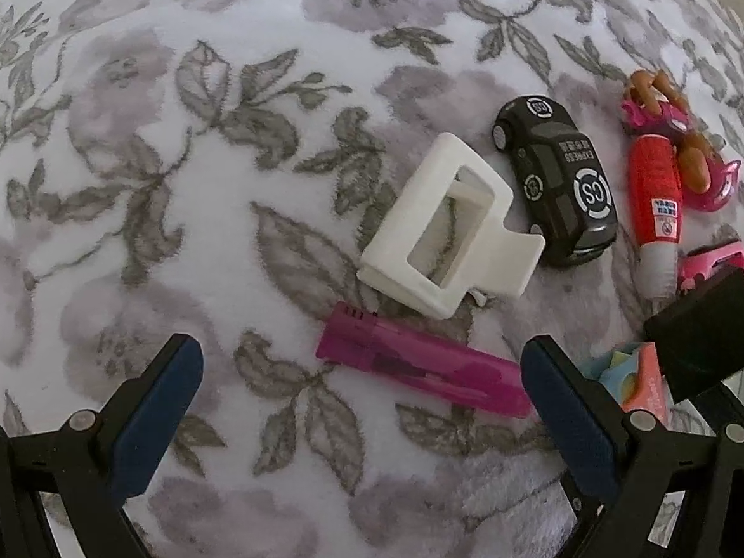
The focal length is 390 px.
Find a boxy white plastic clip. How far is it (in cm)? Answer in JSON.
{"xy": [496, 260], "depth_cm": 11.6}
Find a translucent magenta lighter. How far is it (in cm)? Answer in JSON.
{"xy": [362, 340], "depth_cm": 12.0}
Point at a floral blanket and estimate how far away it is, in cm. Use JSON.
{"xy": [162, 111], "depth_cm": 14.6}
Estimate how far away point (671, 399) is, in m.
0.127
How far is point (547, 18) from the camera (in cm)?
17.2
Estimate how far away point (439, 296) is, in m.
0.112
